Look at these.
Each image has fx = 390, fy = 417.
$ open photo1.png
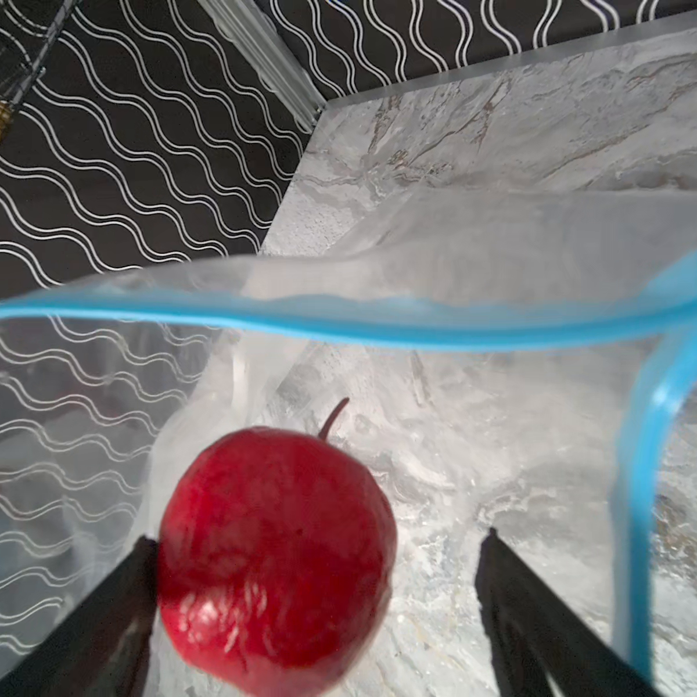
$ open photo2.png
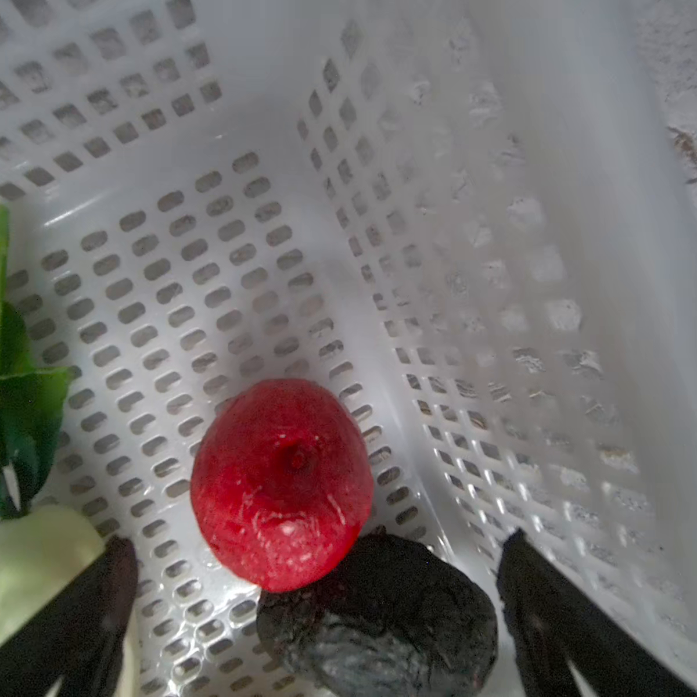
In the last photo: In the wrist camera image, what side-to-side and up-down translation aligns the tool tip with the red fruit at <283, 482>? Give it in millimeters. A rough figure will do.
It needs 9mm left and 6mm up.

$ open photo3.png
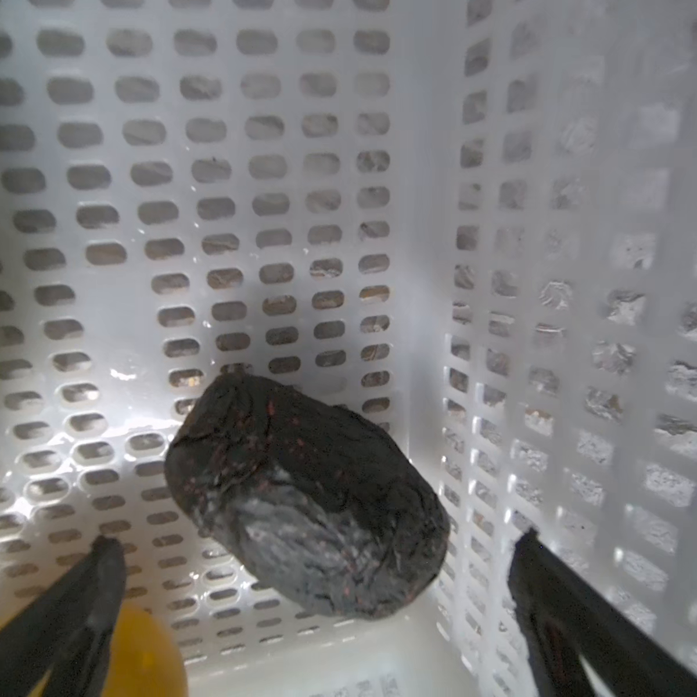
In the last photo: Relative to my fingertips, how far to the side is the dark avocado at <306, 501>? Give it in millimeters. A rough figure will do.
Roughly 2mm left for the dark avocado at <306, 501>.

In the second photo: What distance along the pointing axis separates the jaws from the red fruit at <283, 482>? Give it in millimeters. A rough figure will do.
17mm ahead.

